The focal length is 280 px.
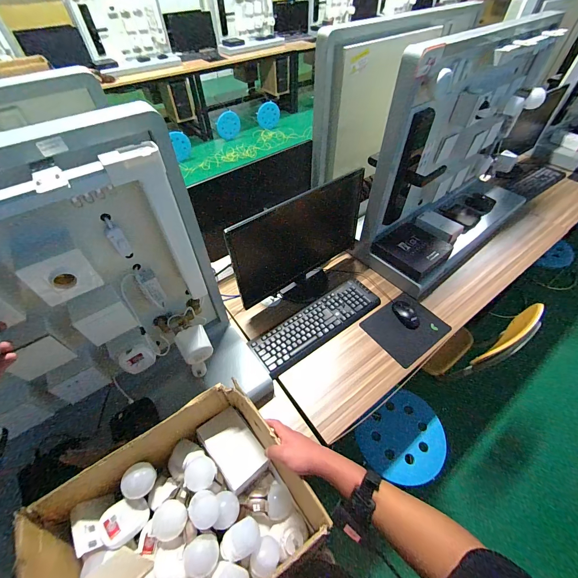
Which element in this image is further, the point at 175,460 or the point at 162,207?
the point at 175,460

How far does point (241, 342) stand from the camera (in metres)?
0.854

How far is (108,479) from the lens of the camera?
53.2cm

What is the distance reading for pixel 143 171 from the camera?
41.9cm

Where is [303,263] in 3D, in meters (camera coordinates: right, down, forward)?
(0.054, -0.095, 1.060)

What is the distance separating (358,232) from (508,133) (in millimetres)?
817

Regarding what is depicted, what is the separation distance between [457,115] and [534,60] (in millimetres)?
433

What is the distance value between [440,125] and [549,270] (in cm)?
141.8

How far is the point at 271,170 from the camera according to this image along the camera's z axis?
3.309ft

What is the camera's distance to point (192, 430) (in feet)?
2.038

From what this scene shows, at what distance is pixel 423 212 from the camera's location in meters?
1.179

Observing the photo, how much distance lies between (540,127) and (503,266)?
1.182 m

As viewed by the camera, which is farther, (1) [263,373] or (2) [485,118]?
(2) [485,118]

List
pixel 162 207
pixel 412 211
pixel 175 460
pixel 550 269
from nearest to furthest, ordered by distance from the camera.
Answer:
pixel 162 207
pixel 175 460
pixel 412 211
pixel 550 269

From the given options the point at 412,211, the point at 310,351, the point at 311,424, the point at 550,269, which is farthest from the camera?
the point at 550,269

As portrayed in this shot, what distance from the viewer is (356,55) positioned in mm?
856

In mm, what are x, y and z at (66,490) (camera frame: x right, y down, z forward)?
(-382, 345, 484)

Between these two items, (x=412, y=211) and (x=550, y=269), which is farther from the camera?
(x=550, y=269)

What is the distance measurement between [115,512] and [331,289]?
81.6 centimetres

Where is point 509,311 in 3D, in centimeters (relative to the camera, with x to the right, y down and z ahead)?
(133.0, 13.7, 170.1)

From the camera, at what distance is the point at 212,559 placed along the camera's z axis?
481mm

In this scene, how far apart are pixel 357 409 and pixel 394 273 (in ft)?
1.728

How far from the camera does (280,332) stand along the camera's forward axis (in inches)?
35.97
